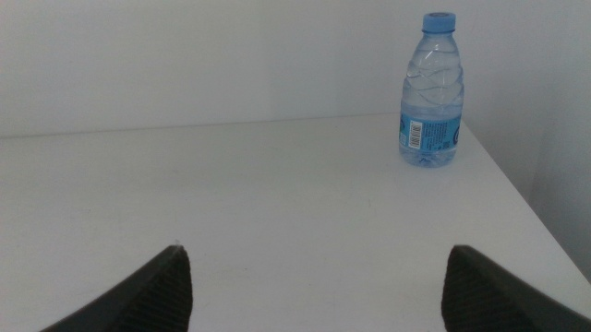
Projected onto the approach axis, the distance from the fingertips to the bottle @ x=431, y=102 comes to 0.34 m.
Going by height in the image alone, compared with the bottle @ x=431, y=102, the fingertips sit lower.
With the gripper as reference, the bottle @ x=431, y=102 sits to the right.
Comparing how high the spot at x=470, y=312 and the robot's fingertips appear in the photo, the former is lower.
